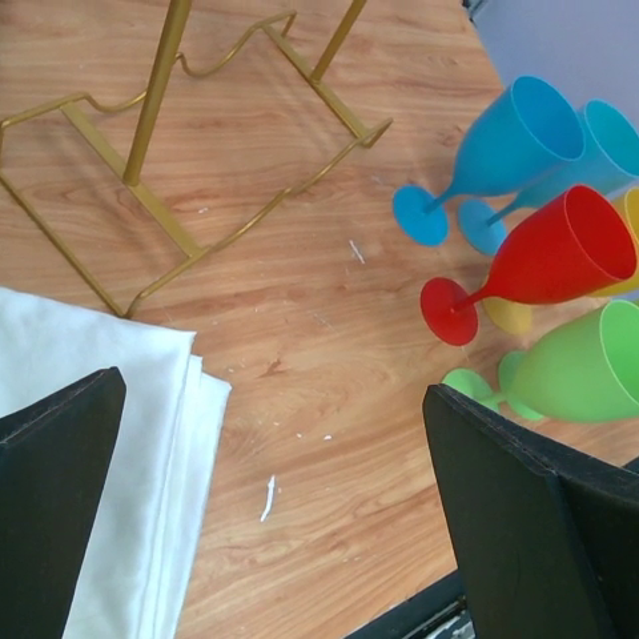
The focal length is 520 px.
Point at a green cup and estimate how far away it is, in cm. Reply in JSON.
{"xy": [605, 366], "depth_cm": 34.4}
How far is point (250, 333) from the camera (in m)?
0.43
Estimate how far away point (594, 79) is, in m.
0.71
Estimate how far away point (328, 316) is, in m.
0.47
